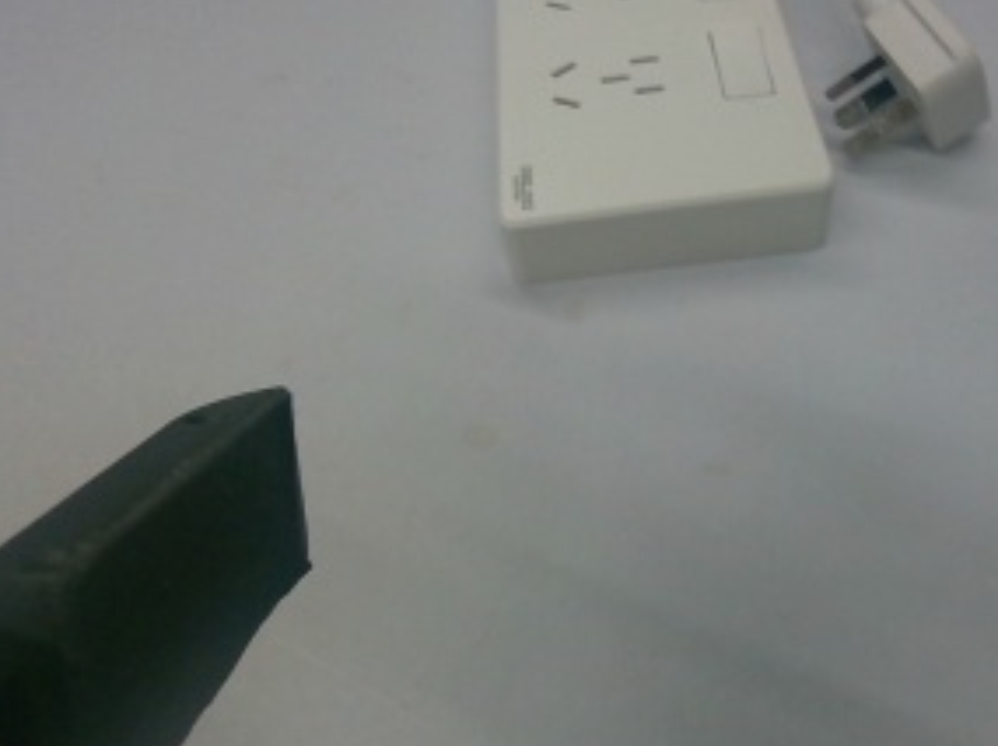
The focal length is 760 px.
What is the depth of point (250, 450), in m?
0.080
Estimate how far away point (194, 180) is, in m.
0.253
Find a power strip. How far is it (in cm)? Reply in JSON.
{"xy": [663, 148], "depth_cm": 19.9}
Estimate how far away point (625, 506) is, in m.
0.175
